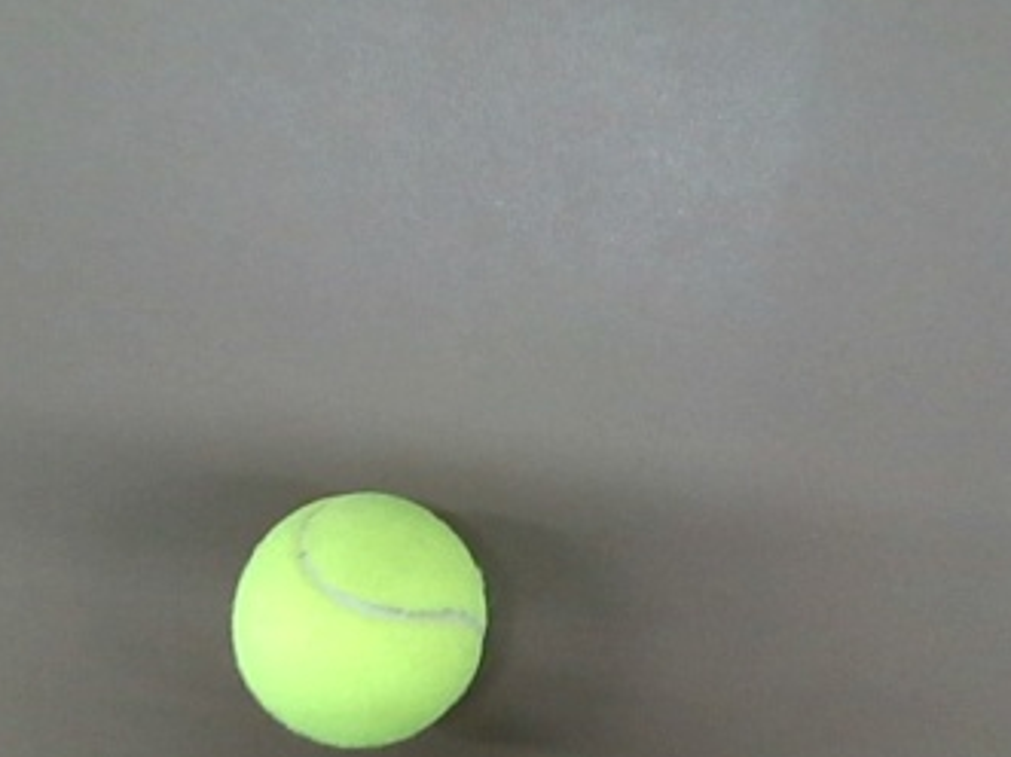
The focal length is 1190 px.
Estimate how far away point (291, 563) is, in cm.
29.5
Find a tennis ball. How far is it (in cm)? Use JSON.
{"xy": [361, 596], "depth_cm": 28.9}
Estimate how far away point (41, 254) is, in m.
0.334
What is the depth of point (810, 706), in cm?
35.3
